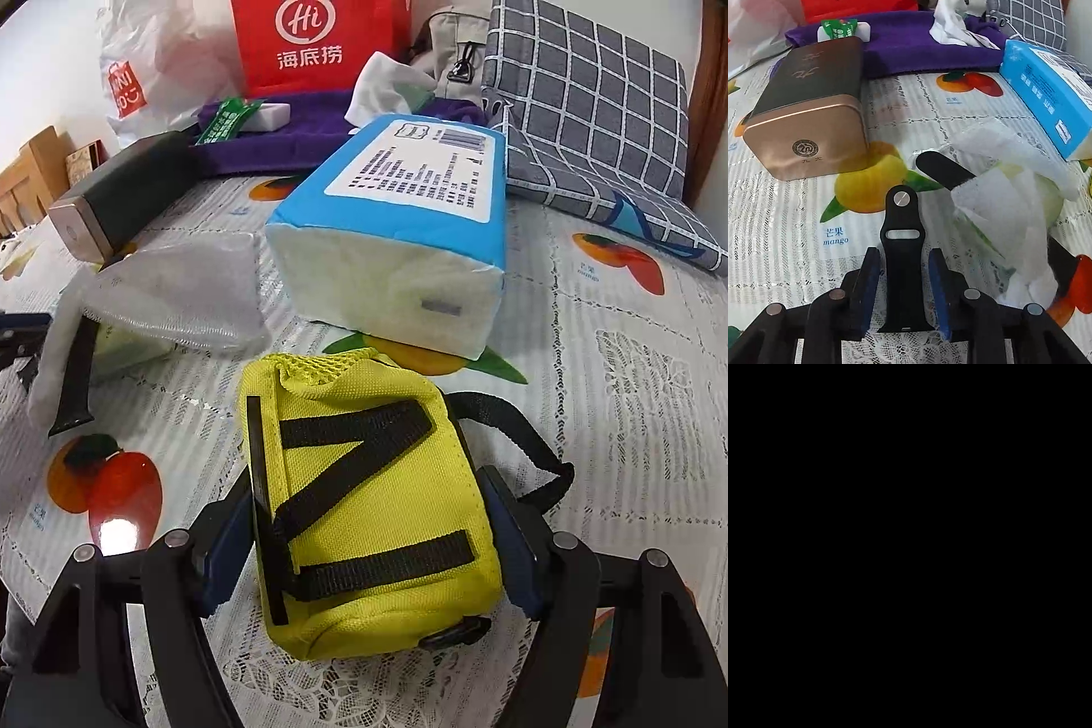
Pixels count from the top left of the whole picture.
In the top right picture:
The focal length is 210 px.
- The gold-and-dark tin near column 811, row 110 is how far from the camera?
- about 4.1 inches
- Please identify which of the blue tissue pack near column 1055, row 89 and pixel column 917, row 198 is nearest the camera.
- pixel column 917, row 198
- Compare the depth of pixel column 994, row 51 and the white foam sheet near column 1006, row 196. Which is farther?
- pixel column 994, row 51
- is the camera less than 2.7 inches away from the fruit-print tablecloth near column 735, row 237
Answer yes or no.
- no
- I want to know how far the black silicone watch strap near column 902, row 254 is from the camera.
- about 4.7 inches
